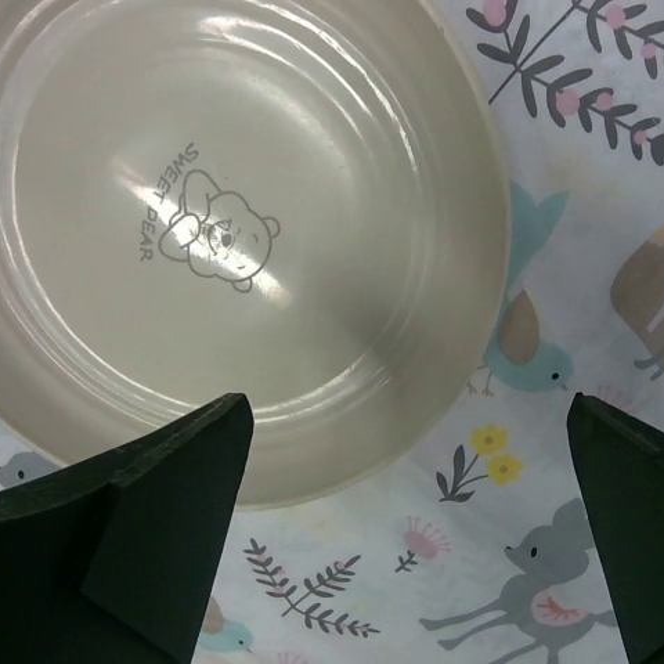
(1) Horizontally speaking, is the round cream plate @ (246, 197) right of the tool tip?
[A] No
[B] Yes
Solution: A
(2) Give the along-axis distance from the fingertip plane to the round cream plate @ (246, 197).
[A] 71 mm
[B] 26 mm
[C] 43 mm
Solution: A
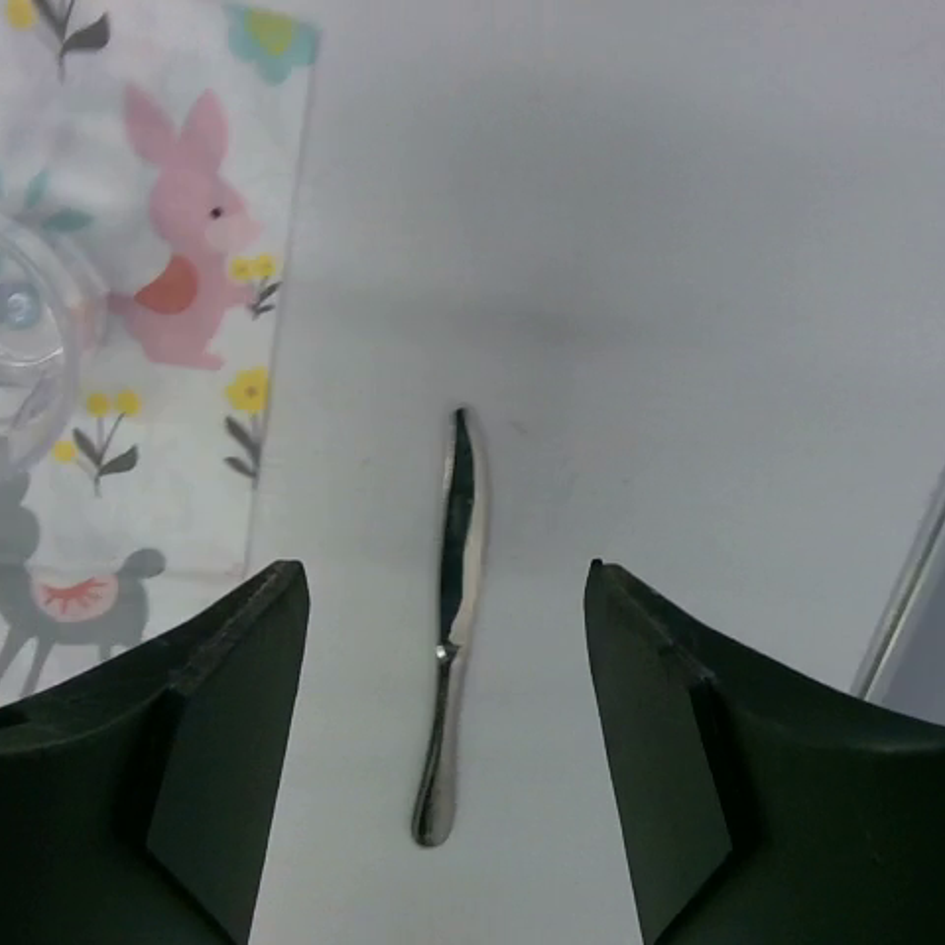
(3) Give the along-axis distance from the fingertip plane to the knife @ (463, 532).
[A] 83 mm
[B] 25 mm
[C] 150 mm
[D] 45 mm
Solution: A
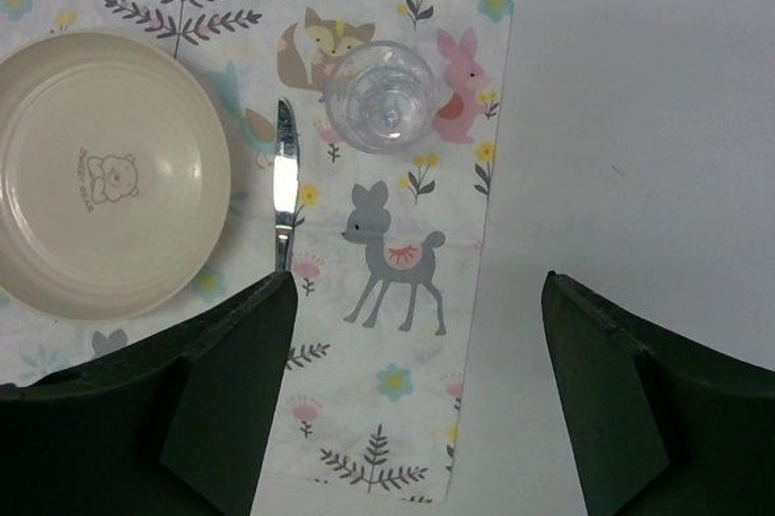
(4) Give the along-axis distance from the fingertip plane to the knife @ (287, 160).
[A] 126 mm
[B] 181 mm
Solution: B
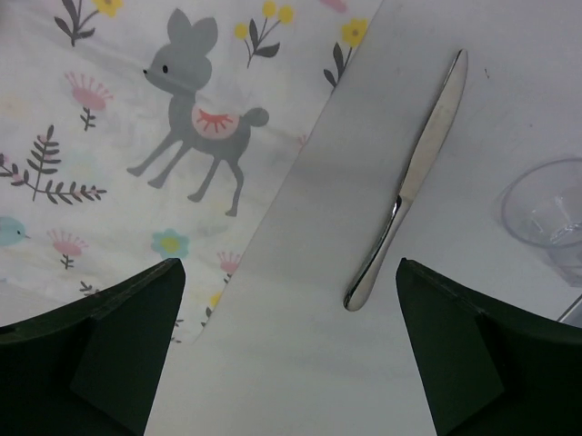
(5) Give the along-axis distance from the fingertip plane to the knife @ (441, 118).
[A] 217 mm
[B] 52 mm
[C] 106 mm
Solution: C
